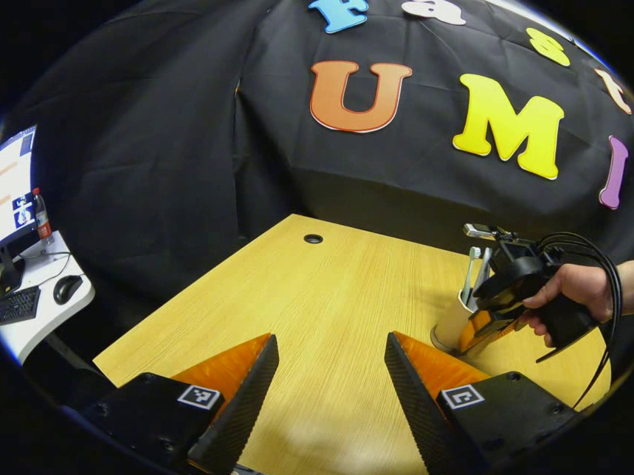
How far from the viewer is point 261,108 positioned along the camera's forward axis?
0.674 meters

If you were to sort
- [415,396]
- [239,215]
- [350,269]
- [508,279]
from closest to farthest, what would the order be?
1. [415,396]
2. [508,279]
3. [350,269]
4. [239,215]

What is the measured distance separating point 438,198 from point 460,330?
1.597ft

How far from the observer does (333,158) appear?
720 millimetres

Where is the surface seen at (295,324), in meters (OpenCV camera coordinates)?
(-0.041, 0.175, 0.396)

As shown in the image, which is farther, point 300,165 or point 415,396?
point 300,165

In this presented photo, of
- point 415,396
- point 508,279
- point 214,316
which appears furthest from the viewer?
point 214,316

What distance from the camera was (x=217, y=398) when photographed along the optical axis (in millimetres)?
64

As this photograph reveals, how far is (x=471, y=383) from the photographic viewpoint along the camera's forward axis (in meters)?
0.070

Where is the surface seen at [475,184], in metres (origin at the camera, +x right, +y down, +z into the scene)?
(0.480, -0.189, 0.589)

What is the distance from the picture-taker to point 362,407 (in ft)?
0.805

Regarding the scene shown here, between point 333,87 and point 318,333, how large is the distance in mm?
781

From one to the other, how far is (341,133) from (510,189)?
578 mm

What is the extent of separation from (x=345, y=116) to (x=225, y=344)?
744 mm

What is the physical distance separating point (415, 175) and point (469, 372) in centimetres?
68.6

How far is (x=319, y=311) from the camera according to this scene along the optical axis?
0.437 m

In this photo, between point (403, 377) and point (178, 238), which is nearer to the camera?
point (403, 377)

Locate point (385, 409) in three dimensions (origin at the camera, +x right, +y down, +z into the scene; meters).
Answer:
(0.090, 0.277, 0.240)

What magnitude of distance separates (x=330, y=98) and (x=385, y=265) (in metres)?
0.614

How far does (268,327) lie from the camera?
0.378 metres

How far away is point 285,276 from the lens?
52.6 centimetres

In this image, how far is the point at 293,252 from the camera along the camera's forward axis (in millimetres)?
622

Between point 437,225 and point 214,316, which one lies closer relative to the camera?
point 214,316
